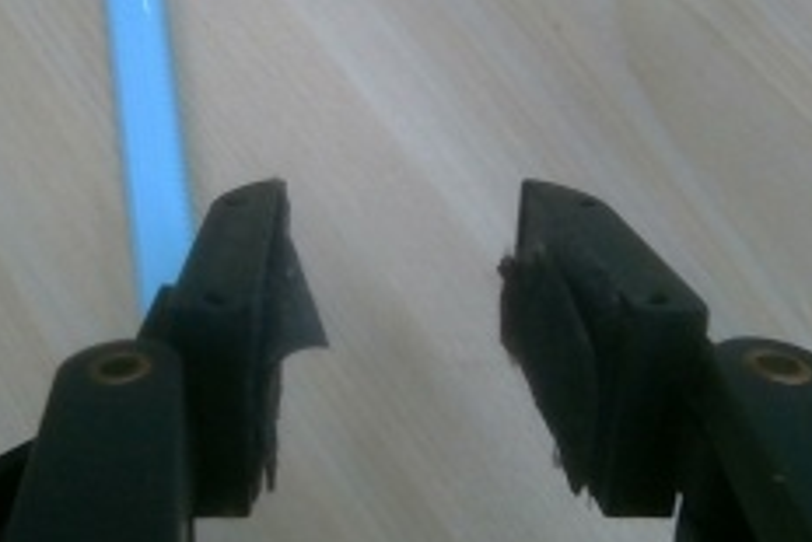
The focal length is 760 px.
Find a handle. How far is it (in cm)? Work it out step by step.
Position in the image: (141, 68)
Edge pixels: (111, 41), (167, 34)
Size in the image = √((167 - 111)² + (41 - 34)²) = 56 px
Real size ≈ 1.2 cm
Distance from the camera = focal length × real size / size in the image = 760 × 1.2 / 56 = 16.3 cm
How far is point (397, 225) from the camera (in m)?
0.159
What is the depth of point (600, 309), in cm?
7.5
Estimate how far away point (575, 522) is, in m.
0.143
